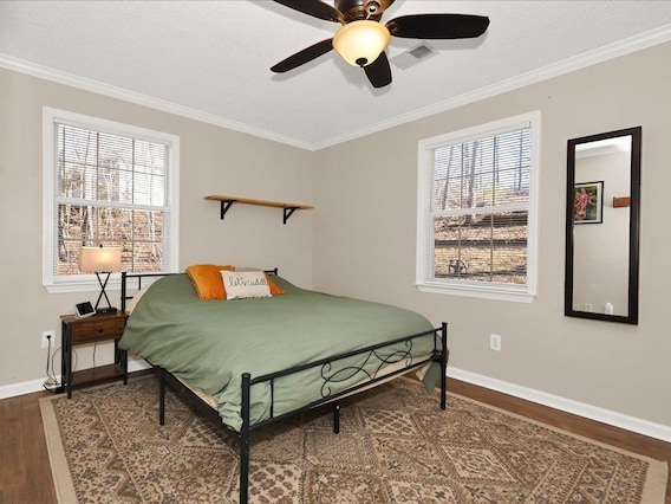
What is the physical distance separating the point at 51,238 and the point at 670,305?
442 centimetres

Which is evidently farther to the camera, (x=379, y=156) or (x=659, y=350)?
(x=379, y=156)

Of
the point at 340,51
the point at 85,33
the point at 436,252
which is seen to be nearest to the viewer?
the point at 340,51

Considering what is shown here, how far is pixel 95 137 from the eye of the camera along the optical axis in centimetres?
322

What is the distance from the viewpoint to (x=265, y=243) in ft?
14.5

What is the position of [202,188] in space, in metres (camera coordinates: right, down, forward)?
(-1.38, -0.66, 3.85)

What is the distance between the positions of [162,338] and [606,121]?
132 inches

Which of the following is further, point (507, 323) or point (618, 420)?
point (507, 323)

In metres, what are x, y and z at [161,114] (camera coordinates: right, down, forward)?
(-1.67, -1.32, 3.54)

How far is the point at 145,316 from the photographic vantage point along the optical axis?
276cm

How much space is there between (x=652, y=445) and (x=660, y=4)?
2574 mm

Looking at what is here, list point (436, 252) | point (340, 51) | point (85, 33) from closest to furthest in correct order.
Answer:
point (340, 51), point (85, 33), point (436, 252)

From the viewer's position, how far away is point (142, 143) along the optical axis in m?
3.50

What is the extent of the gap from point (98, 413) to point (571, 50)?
4.10 m

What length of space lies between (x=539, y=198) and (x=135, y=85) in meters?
3.45

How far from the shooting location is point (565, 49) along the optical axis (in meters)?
2.65

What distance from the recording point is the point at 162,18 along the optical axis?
2.26 meters

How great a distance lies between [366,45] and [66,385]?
312 cm

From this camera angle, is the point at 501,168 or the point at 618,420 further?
the point at 501,168

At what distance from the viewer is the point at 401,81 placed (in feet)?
10.2

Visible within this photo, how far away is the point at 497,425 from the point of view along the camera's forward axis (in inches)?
99.5

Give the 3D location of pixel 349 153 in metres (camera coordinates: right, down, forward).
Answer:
(0.15, -1.16, 4.43)

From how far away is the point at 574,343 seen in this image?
2.81 meters
